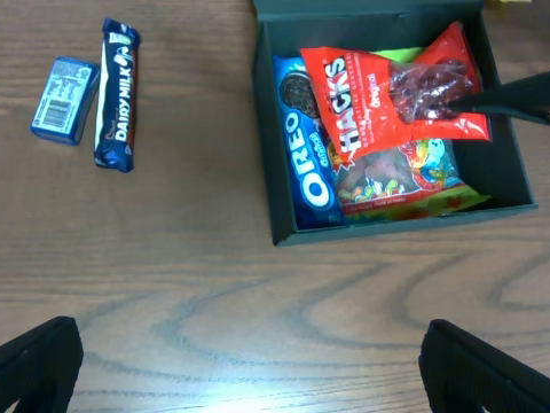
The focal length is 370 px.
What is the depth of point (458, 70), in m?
0.321
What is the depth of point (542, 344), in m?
0.347
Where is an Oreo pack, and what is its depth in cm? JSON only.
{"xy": [317, 208], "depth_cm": 31.2}
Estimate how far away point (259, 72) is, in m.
0.343
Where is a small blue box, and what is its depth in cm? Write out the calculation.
Pixel: (63, 108)
Endpoints: (53, 140), (79, 60)
Apparent size = √((79 − 53)² + (140 − 60)²) = 84 px
True size ≈ 8.0 cm
Distance = focal length × true size ÷ apparent size = 370 × 8.0 ÷ 84 = 35.2 cm
